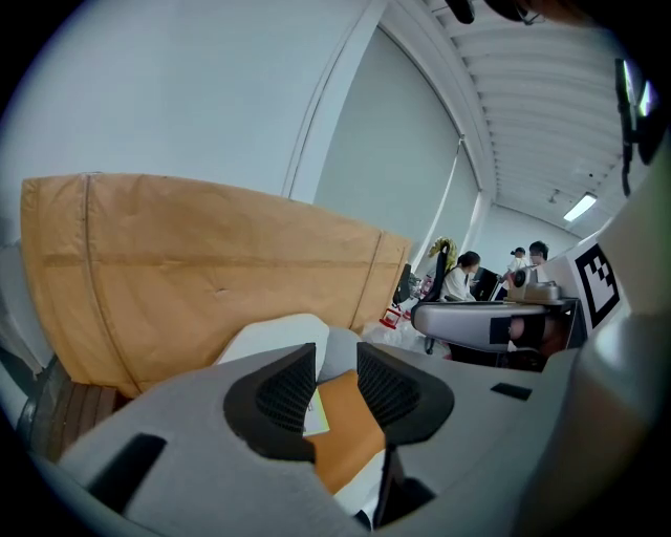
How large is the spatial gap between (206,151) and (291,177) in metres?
0.300

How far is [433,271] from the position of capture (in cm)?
185.5

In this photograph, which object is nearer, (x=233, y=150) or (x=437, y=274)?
(x=233, y=150)

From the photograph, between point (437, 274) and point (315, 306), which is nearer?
point (315, 306)

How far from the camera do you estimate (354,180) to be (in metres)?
0.857

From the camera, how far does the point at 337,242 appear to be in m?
0.678

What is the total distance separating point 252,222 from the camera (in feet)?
1.479

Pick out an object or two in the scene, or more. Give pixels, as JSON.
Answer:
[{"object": "cushion", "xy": [350, 435]}, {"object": "book", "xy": [315, 415]}]

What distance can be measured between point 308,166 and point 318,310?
64.1 cm

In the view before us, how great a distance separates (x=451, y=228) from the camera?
200.4 centimetres

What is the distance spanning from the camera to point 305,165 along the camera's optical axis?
51.3 centimetres

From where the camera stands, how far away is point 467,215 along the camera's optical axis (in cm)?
226.2

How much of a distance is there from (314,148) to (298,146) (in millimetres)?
58

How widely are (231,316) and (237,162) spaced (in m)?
0.536

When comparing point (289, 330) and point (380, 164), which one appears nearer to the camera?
point (289, 330)

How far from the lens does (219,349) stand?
0.510 m

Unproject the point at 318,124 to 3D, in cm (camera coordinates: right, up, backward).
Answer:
(-6.4, 51.7, -46.5)

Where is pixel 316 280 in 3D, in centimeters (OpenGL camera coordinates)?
(-8.6, -6.9, -69.1)
